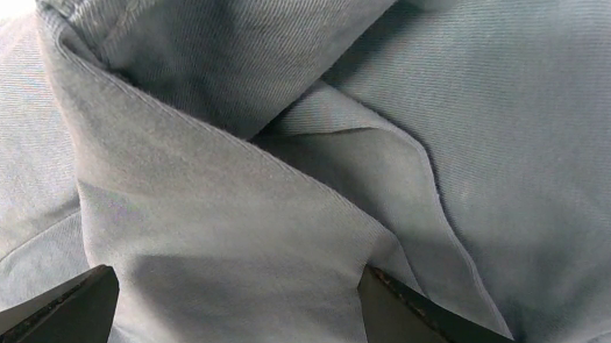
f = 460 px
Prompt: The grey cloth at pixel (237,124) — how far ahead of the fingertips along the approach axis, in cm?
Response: 2.3

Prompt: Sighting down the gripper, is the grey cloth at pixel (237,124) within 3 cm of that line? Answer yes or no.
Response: No

